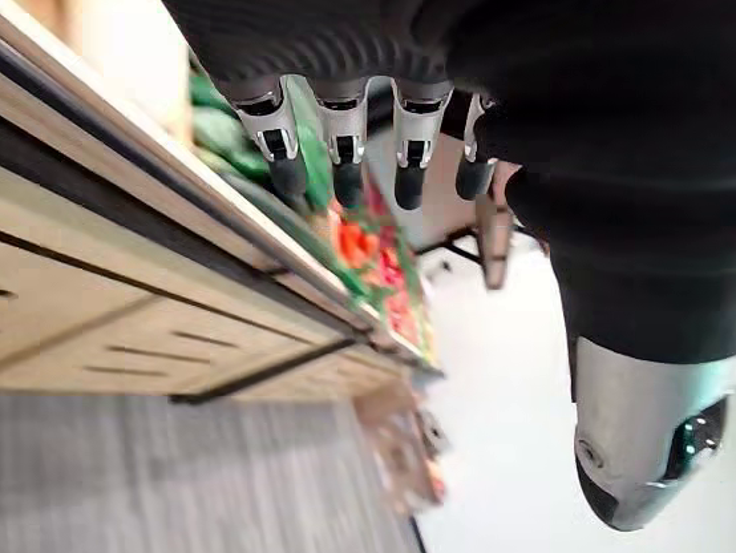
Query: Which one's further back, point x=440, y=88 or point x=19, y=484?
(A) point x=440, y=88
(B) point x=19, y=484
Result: B
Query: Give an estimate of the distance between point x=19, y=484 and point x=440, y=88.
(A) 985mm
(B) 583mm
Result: A
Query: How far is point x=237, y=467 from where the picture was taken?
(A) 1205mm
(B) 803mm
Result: A
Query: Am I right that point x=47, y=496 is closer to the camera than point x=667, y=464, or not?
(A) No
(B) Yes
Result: A
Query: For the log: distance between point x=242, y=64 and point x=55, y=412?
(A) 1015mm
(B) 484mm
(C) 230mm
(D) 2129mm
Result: A
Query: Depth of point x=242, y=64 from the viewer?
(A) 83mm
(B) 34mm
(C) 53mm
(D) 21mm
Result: A
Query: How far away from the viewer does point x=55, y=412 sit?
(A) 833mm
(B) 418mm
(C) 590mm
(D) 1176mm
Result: A
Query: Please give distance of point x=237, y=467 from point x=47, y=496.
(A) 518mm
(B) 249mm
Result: A
